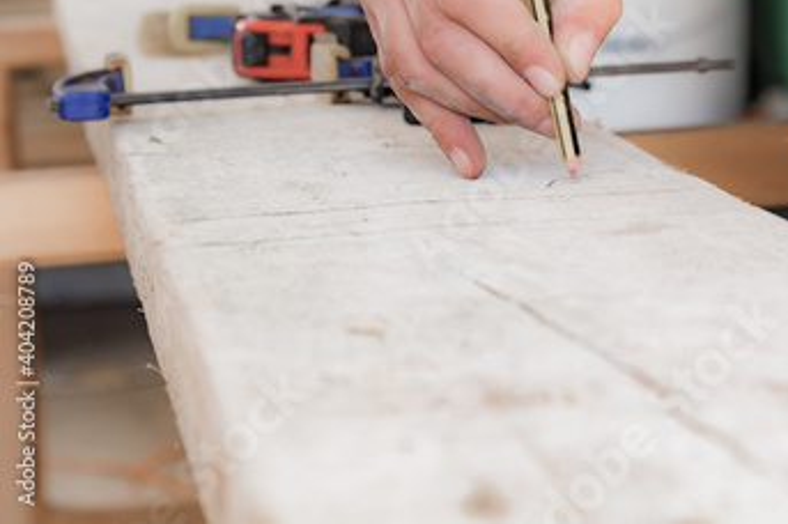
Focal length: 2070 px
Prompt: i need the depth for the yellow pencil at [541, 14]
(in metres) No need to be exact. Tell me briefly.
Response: About 1.1 metres from the camera.

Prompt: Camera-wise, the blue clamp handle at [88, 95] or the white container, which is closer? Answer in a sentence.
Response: The blue clamp handle is closest.

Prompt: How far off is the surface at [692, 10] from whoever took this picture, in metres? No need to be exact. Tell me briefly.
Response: 2.3 metres, roughly.

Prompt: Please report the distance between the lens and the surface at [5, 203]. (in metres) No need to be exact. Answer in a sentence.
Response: It's 1.4 metres away.

